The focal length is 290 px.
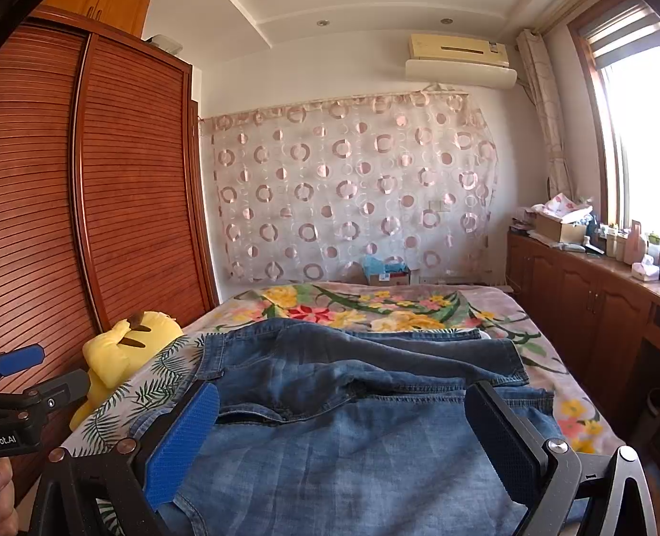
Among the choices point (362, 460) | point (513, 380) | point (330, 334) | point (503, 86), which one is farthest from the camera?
point (503, 86)

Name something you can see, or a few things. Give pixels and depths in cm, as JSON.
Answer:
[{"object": "pants", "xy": [343, 456], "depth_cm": 18.3}]

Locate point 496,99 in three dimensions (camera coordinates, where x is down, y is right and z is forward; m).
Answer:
(-1.335, 1.236, 1.733)

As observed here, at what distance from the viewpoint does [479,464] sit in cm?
15.6

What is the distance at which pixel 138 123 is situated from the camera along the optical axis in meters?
0.969

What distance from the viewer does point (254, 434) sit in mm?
214

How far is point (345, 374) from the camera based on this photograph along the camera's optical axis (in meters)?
0.271

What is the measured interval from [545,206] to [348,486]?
6.408ft

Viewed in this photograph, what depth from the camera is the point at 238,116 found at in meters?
2.126

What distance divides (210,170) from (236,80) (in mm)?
837

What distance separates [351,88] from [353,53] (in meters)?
0.340

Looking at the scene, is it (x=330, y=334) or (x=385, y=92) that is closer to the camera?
(x=330, y=334)

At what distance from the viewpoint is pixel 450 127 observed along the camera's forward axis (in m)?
1.853

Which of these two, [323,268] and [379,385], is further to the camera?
[323,268]

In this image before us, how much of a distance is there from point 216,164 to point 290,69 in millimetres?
989

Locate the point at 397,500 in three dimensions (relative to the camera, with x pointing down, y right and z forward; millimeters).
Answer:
(144, 42, 139)

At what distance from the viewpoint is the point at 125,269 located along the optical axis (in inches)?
36.94

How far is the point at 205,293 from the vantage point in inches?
58.38
